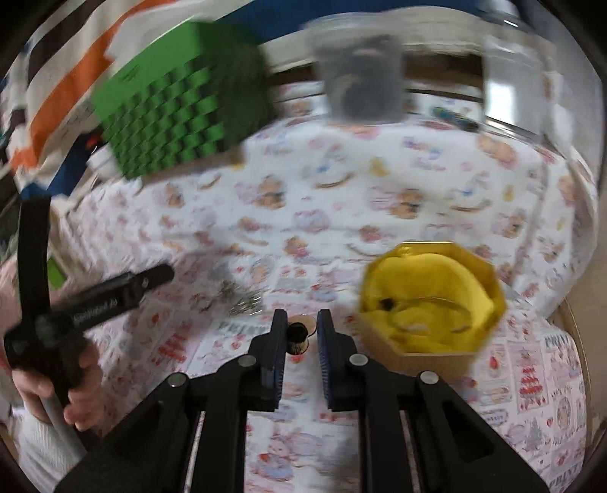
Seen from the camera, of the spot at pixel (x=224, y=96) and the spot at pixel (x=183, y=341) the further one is the spot at pixel (x=183, y=341).
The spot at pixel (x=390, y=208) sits 20.5 cm from the camera.
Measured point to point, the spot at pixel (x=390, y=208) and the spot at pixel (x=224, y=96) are 18.2 cm apart.
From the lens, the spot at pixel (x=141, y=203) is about 27.2 cm away.
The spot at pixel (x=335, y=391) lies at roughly 6.6 cm from the camera.
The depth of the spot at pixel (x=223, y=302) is 23.8 cm.
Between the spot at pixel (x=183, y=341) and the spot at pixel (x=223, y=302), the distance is 6.2 cm.
